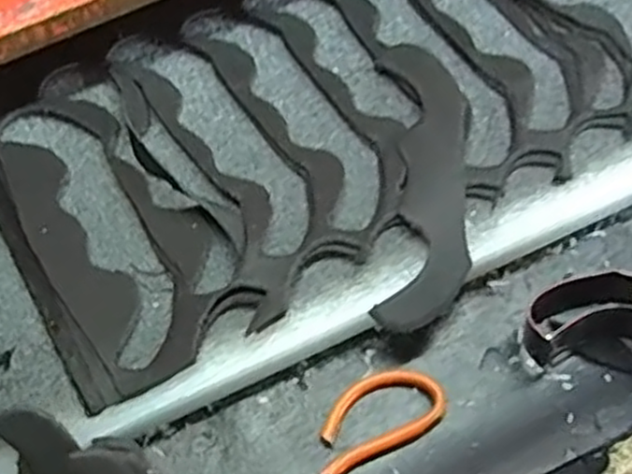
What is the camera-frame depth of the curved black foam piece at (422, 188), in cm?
53.5
